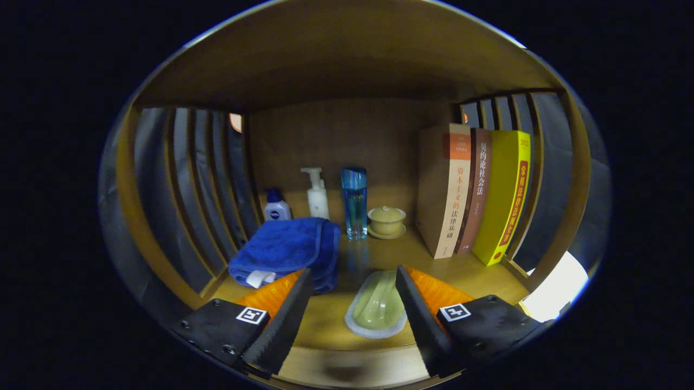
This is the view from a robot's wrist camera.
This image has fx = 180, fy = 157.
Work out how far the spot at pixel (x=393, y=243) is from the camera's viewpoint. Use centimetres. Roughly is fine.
Roughly 39 centimetres from the viewpoint.
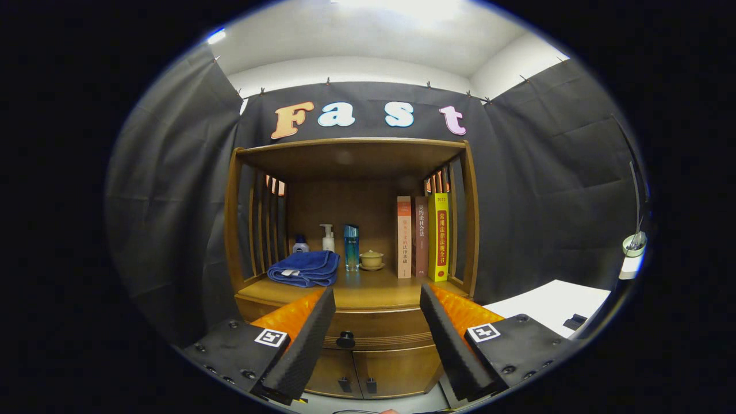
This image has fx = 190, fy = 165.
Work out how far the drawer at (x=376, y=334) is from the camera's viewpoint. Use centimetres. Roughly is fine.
Roughly 33 centimetres from the viewpoint.
